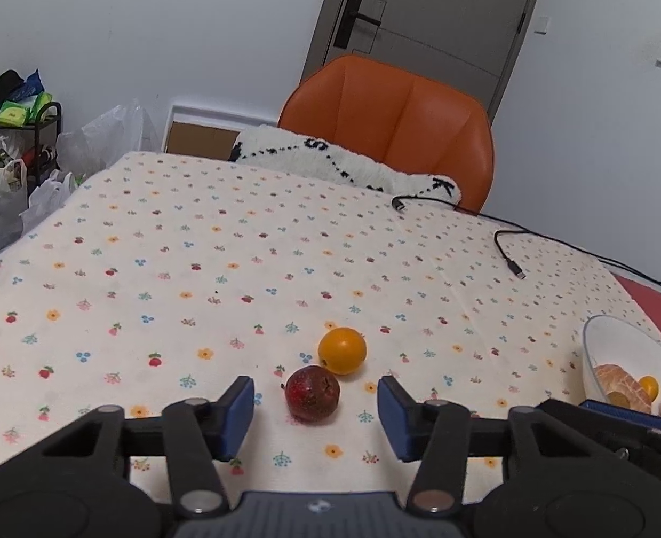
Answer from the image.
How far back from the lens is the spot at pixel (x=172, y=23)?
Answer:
About 1.263 m.
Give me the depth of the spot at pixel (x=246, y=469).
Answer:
About 0.147 m.
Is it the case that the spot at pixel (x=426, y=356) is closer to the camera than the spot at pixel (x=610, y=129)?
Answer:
Yep.
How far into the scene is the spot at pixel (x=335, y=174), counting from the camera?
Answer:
About 0.777 m.
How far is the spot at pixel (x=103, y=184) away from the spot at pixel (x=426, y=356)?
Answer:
About 0.304 m.
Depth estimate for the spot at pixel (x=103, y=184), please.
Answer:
About 0.311 m.
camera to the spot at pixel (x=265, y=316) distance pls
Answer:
About 0.233 m.
